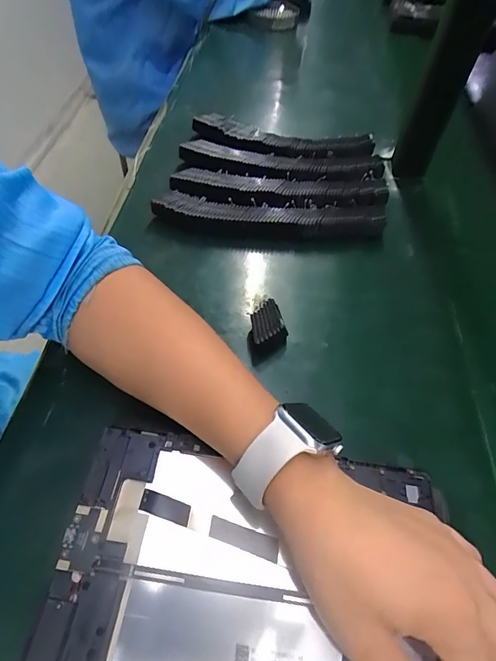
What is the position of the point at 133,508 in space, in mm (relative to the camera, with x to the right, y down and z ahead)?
(-77, 120, 262)

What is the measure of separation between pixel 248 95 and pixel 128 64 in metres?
0.39

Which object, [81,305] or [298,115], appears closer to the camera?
[81,305]

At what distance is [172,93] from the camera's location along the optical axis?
0.62 metres

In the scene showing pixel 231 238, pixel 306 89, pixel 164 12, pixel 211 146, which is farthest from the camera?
pixel 164 12

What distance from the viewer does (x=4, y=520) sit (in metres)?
0.27

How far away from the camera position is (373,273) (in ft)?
1.47

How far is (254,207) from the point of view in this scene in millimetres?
451

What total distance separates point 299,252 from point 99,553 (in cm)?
35.0

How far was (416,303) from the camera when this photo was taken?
40.5 centimetres

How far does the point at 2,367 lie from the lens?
1.480ft

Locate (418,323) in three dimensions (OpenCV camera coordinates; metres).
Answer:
(0.170, -0.007, 0.388)

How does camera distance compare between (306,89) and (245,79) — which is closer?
(245,79)

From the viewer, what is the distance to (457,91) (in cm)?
60.9

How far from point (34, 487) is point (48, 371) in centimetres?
9.8

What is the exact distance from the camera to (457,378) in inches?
13.54

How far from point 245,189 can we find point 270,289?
14.0cm

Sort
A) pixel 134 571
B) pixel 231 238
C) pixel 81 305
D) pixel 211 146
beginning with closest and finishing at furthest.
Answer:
1. pixel 134 571
2. pixel 81 305
3. pixel 231 238
4. pixel 211 146

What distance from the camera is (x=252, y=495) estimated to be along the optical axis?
0.24 metres

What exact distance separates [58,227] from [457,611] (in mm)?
316

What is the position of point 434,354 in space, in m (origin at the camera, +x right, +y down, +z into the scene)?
(0.172, 0.022, 0.359)

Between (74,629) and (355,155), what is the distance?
22.08 inches

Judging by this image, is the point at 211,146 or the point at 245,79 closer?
the point at 211,146
